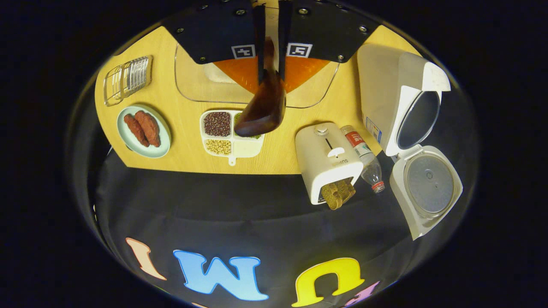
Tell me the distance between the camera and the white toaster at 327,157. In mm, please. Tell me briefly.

Roughly 255 mm.

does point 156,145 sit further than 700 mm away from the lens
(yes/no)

no

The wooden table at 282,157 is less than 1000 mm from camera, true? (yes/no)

yes

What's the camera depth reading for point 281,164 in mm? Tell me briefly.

That's 471 mm.

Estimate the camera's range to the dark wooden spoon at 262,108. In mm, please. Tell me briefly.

The dark wooden spoon at 262,108 sits about 75 mm away.

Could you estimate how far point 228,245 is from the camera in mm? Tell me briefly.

Approximately 360 mm.

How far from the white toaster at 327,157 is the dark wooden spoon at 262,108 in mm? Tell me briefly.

216 mm

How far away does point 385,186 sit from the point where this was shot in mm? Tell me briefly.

About 465 mm from the camera.

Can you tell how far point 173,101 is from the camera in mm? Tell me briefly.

It's 231 mm away.

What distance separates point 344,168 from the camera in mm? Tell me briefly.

Approximately 235 mm.

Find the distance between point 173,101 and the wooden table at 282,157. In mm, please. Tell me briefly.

I get 365 mm.

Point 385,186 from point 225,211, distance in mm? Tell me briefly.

Best guess: 714 mm.

